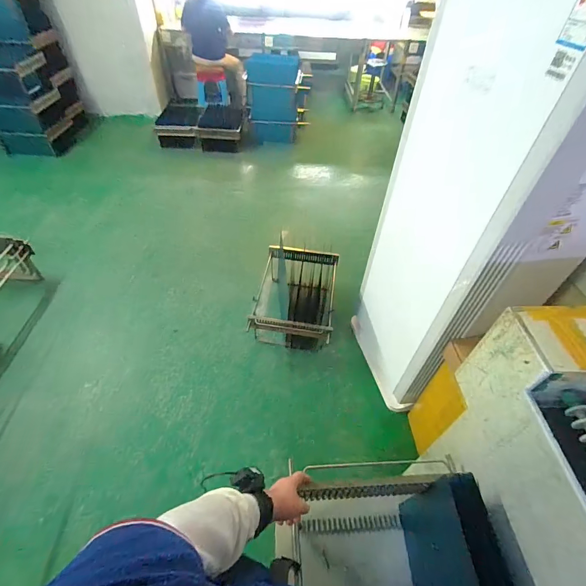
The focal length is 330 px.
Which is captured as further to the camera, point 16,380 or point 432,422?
point 16,380

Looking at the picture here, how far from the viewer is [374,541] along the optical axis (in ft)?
2.729

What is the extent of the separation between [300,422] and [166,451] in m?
0.582

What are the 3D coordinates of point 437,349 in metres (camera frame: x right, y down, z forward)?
(0.519, 0.204, 1.193)

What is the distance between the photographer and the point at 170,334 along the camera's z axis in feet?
6.003

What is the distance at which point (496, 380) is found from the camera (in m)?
0.666

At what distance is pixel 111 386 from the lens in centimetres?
160.7

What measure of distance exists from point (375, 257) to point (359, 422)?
0.729 meters

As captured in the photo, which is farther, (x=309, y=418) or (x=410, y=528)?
(x=309, y=418)

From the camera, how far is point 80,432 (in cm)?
145.0

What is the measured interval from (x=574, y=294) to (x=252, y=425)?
1308 millimetres

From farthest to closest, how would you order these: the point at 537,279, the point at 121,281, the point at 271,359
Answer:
the point at 121,281, the point at 271,359, the point at 537,279

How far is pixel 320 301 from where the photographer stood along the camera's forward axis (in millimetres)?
1739

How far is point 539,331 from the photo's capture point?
593 mm

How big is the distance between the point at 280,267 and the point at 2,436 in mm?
1510

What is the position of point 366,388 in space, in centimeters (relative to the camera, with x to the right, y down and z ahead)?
(35.0, 45.6, 159.1)

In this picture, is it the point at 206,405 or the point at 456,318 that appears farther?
the point at 206,405

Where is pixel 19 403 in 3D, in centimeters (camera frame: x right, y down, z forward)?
(-126.2, 51.0, 153.0)

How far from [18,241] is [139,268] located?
0.631m

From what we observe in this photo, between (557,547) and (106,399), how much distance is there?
5.457ft

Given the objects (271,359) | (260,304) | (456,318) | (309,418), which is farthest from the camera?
(260,304)

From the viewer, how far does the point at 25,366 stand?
164.7cm

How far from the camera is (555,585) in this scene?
50.8 centimetres
